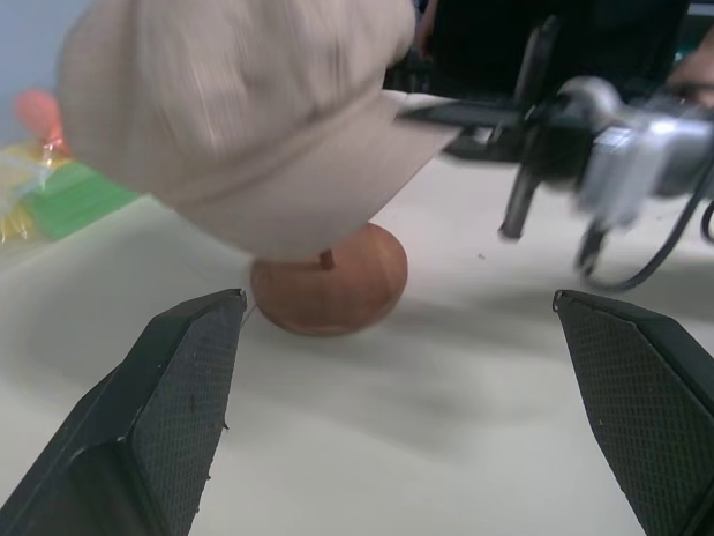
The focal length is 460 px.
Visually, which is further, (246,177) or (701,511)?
(246,177)

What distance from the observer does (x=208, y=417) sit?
78 mm

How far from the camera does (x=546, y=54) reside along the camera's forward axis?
0.242m

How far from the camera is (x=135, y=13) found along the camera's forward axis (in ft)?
0.549

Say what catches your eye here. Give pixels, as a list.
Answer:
- thin rod (325, 258)

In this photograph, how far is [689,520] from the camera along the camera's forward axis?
0.205ft

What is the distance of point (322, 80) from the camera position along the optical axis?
189 millimetres

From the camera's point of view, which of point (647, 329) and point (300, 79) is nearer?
point (647, 329)

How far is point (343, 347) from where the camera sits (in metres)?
0.332

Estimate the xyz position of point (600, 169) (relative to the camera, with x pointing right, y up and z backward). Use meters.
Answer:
(0.108, 0.044, -0.201)

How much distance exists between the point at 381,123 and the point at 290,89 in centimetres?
5.5

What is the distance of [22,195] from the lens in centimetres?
44.5

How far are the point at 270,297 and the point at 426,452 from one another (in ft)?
0.551

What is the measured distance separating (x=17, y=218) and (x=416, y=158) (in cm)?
42.8

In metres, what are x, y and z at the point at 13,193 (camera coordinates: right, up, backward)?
(-0.340, 0.074, -0.445)

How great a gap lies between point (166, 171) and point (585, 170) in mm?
189

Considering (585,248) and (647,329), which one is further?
(585,248)

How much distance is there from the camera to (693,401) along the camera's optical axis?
0.062m
